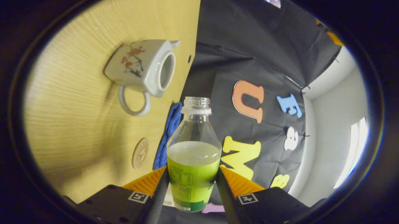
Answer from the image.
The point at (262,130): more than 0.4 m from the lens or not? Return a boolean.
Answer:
true
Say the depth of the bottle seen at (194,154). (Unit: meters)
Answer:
0.102 m
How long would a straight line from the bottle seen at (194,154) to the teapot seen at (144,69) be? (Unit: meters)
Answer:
0.098 m
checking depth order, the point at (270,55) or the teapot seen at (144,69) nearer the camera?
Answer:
the teapot seen at (144,69)
